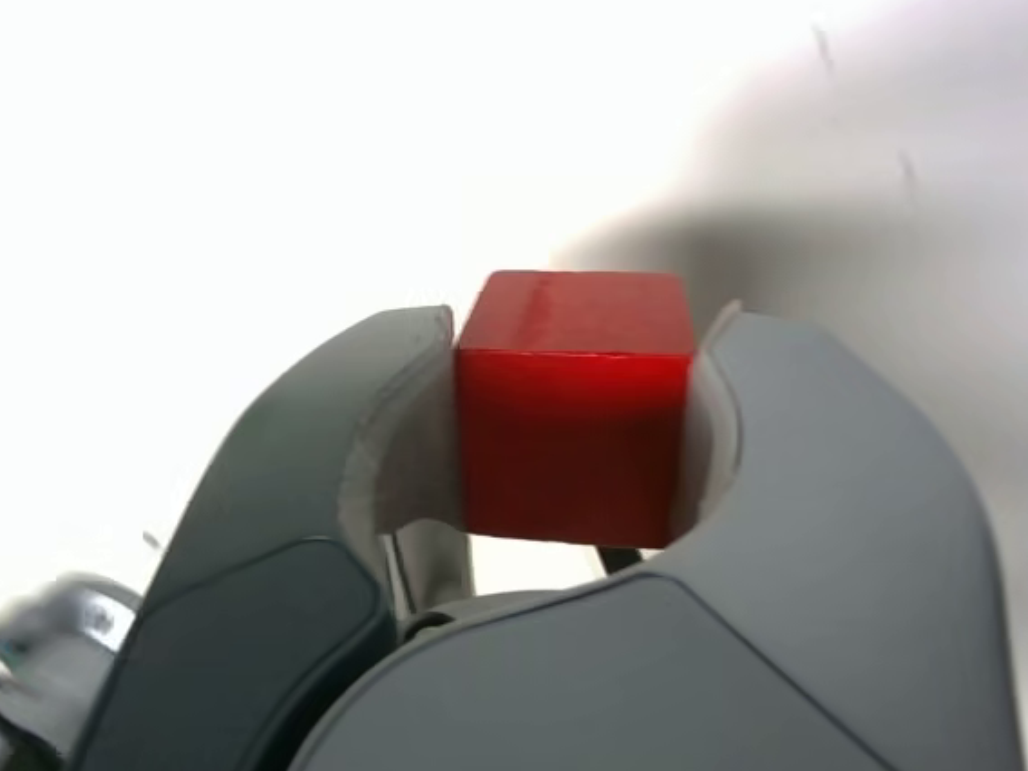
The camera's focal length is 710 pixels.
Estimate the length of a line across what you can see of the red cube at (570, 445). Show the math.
Real span ≈ 5.1 cm
Edges: (567, 540), (577, 274)
Span in the image = √((577 − 567)² + (540 − 274)²) = 266 px
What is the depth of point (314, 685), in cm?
6.1
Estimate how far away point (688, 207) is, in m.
0.238
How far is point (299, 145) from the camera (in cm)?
26.2
